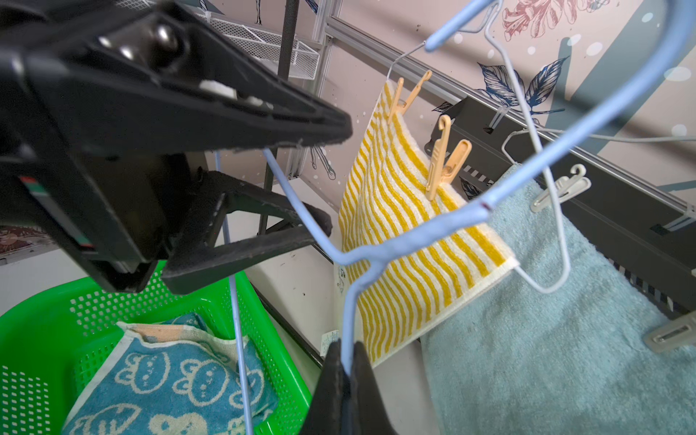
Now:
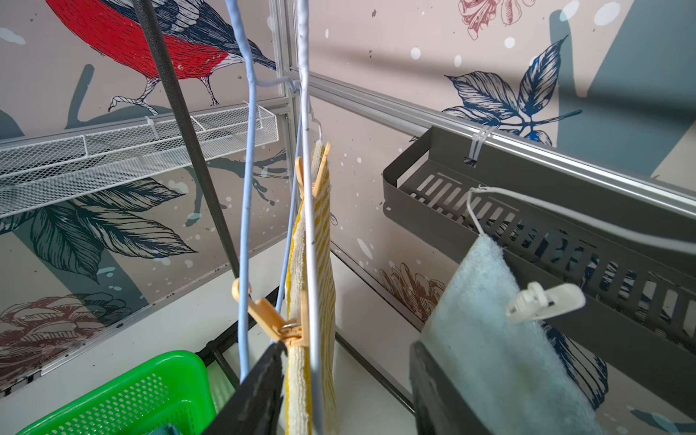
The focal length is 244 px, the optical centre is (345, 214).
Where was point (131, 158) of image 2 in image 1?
hidden
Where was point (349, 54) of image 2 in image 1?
[397, 22]
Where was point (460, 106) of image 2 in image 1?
[483, 89]
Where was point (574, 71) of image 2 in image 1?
[566, 81]
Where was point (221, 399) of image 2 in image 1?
[237, 303]
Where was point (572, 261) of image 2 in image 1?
hidden
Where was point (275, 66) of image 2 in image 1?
[317, 9]
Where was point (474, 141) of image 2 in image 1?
[498, 113]
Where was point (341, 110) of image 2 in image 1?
[372, 71]
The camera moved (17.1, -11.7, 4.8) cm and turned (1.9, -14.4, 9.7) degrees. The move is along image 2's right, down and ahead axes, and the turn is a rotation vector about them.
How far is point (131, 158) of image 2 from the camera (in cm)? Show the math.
In image 1: hidden, so can't triangulate
Depth by eye ≈ 43.2 cm
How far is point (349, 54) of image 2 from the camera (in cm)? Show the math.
In image 1: (397, 22)
Lens distortion: small, but non-square pixels can throw off triangulation
Depth by eye ≈ 46.7 cm
